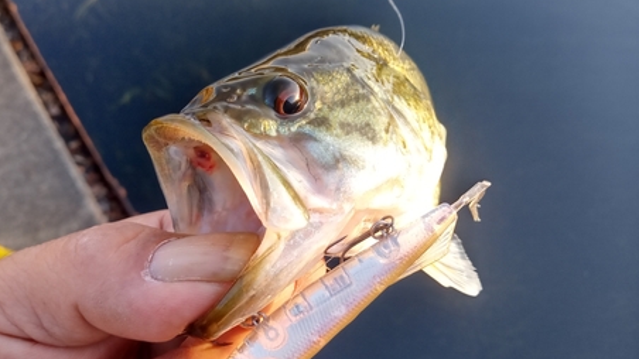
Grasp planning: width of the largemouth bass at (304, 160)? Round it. approx. 7 cm
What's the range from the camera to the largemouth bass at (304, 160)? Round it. approx. 18 cm
